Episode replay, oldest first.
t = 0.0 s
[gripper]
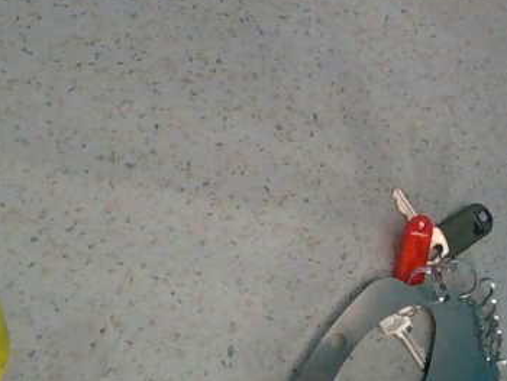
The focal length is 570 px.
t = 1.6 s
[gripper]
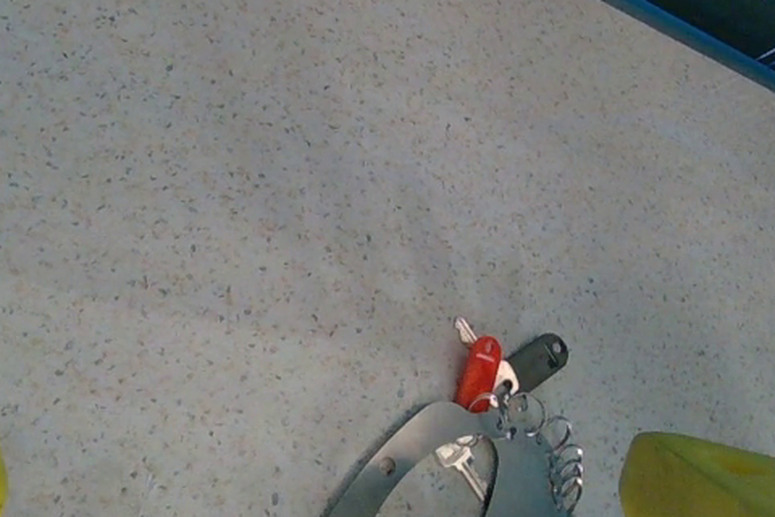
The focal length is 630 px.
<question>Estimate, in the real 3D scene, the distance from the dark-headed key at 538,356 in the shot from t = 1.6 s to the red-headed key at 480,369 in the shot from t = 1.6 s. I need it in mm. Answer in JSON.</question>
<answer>{"answer_mm": 48}</answer>
